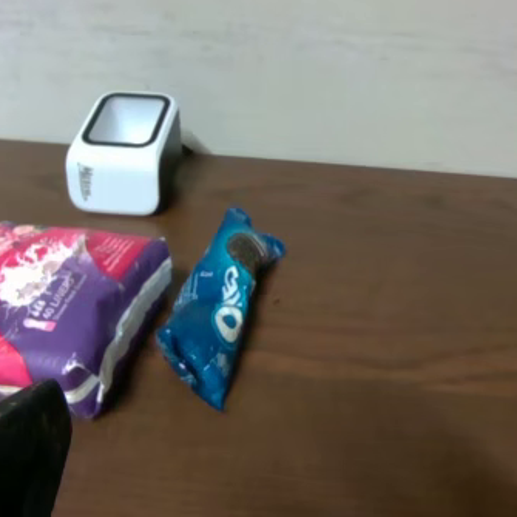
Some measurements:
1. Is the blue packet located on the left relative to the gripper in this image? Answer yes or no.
Yes.
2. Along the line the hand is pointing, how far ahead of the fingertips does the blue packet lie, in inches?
6.8 inches.
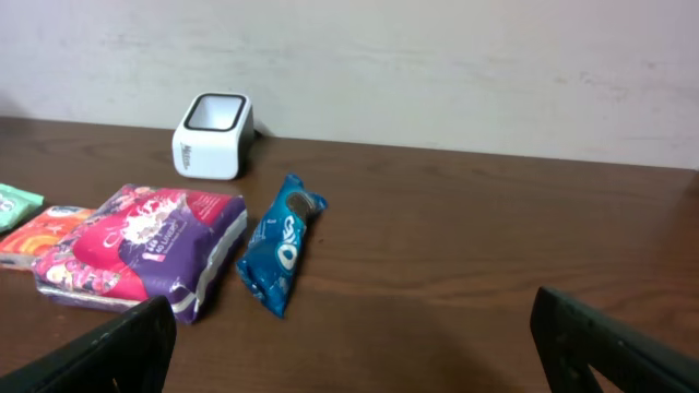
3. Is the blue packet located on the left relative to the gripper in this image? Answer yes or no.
Yes.
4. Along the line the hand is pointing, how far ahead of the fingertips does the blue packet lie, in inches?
6.8 inches.
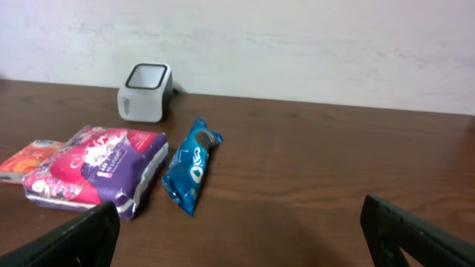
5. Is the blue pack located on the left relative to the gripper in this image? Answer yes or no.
Yes.
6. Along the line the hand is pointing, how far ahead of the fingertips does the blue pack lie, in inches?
6.8 inches.
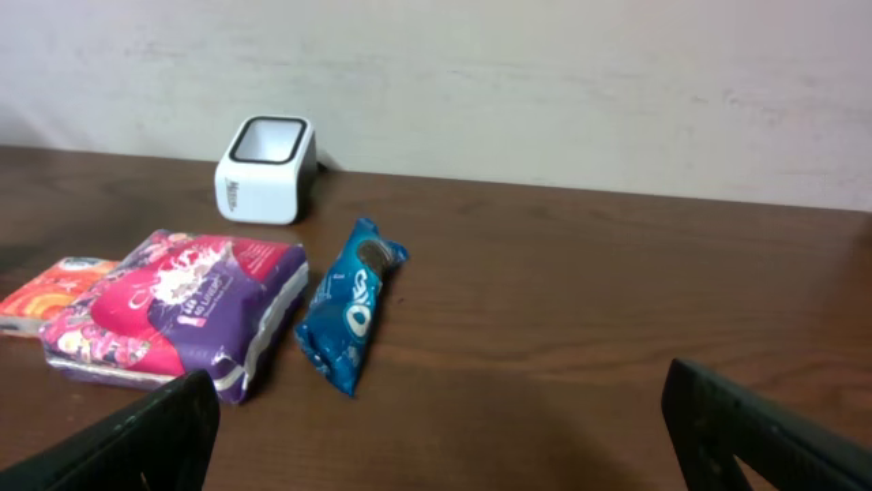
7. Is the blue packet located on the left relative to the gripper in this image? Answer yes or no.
Yes.
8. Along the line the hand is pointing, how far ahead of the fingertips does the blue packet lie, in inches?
7.0 inches.
